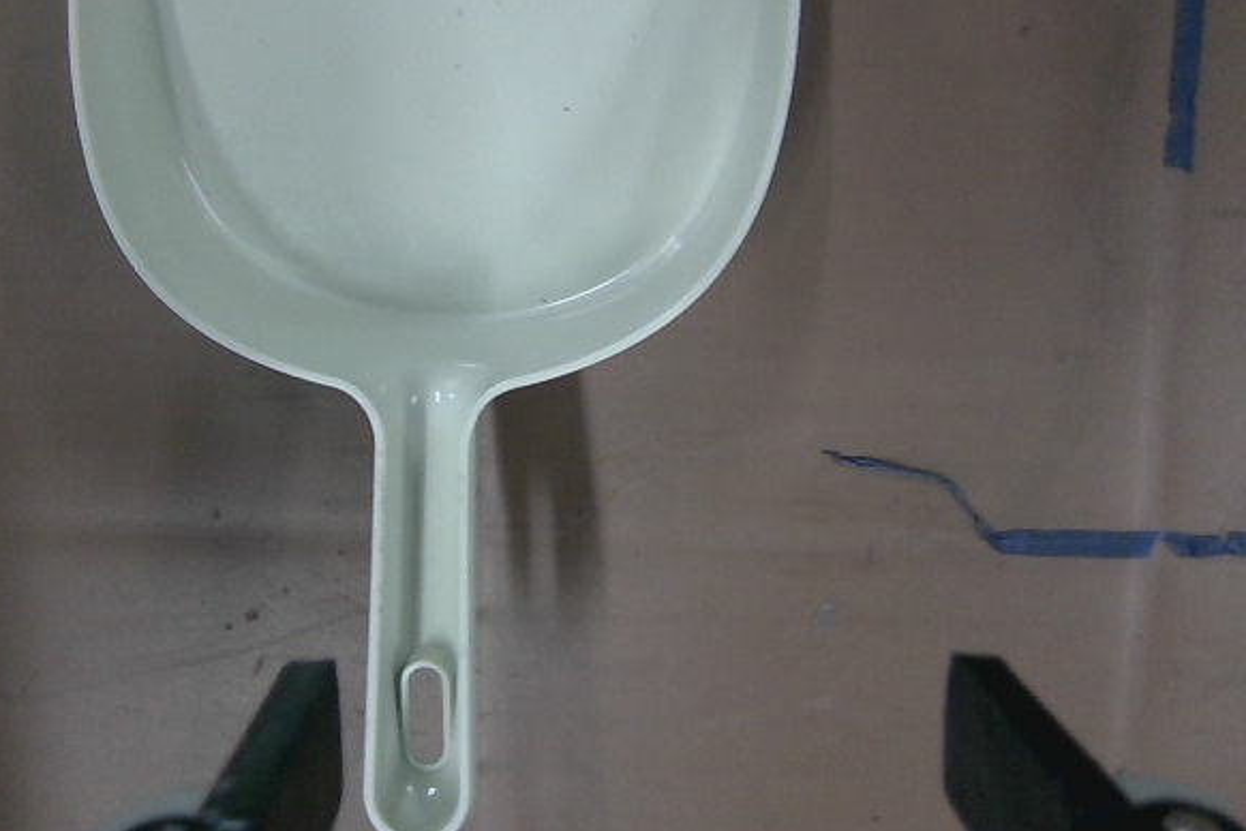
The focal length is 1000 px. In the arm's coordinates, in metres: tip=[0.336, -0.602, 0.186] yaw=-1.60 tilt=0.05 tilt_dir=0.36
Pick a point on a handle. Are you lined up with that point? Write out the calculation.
Handle: at (420, 748)
Going straight down, the gripper lands at: (611, 446)
Gap right in the image ≈ -0.059 m
Gap up in the image ≈ -0.075 m
Image right, in the arm's axes = (cos(yaw), sin(yaw)) = (cos(-1.60), sin(-1.60)) = (-0.029, -1.000)
Image up, in the arm's axes = (-sin(yaw), cos(yaw)) = (1.000, -0.029)
Move = gap right × image right + gap up × image up = -0.059 × (-0.029, -1.000) + (-0.075) × (1.000, -0.029) = (-0.073, 0.061) m
Target = tip + move = (0.336, -0.602) + (-0.073, 0.061) = (0.263, -0.541) m
Distance to move = √((-0.073)² + 0.061²) = 0.095 m
Lined up (within 0.02 m)? 0.095 ≥ 0.02, so no
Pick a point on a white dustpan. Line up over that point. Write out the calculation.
White dustpan: at (429, 133)
Going straight down, the gripper lands at: (611, 446)
Gap right in the image ≈ -0.061 m
Gap up in the image ≈ 0.112 m
Image right, in the arm's axes = (cos(yaw), sin(yaw)) = (cos(-1.60), sin(-1.60)) = (-0.029, -1.000)
Image up, in the arm's axes = (-sin(yaw), cos(yaw)) = (1.000, -0.029)
Move = gap right × image right + gap up × image up = -0.061 × (-0.029, -1.000) + 0.112 × (1.000, -0.029) = (0.114, 0.058) m
Target = tip + move = (0.336, -0.602) + (0.114, 0.058) = (0.450, -0.544) m
Distance to move = √(0.114² + 0.058²) = 0.128 m
Lined up already (within 0.02 m)? 0.128 ≥ 0.02, so no
